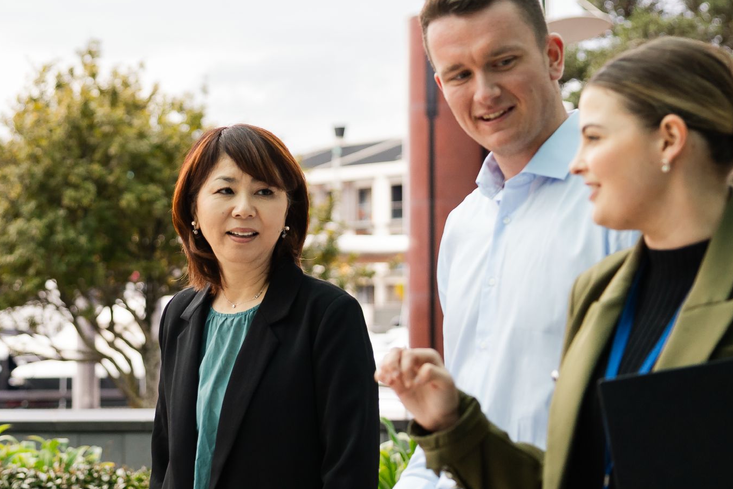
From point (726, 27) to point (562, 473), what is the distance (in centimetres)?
2305

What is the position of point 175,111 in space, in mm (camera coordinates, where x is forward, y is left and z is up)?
(15185, 2546, 1776)

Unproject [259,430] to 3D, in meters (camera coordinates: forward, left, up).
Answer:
(2.63, 0.25, -0.43)

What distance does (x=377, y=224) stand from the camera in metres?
53.6

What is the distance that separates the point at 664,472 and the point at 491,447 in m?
0.38

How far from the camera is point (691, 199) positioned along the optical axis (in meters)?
1.52

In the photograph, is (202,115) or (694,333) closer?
(694,333)

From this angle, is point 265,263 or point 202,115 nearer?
point 265,263

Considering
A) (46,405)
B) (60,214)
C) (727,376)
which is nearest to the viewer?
(727,376)

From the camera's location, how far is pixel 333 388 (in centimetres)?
264

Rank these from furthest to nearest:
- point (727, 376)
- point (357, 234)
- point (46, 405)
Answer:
point (357, 234) → point (46, 405) → point (727, 376)

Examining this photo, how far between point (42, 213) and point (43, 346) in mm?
2362

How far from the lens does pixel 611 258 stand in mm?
1715

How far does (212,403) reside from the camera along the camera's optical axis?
9.03 ft

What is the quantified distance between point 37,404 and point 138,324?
1195 cm

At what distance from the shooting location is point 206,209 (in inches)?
112

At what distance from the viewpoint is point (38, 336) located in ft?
51.3

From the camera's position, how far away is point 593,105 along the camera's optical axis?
156 centimetres

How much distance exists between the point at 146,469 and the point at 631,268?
18.1 ft

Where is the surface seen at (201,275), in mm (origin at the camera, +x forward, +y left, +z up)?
(3029, 436, -83)

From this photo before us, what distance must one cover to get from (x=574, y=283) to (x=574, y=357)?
0.60 feet

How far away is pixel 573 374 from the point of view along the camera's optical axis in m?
1.62

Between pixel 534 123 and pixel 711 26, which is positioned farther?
pixel 711 26
